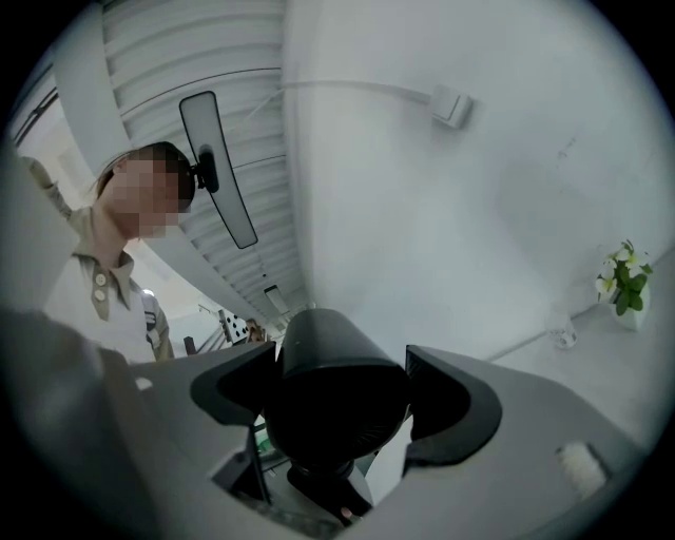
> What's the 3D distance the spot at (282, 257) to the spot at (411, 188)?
Around 2.21 m.
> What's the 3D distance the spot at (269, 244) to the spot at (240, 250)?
Around 0.37 m.
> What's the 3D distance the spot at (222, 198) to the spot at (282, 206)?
Around 0.83 m.
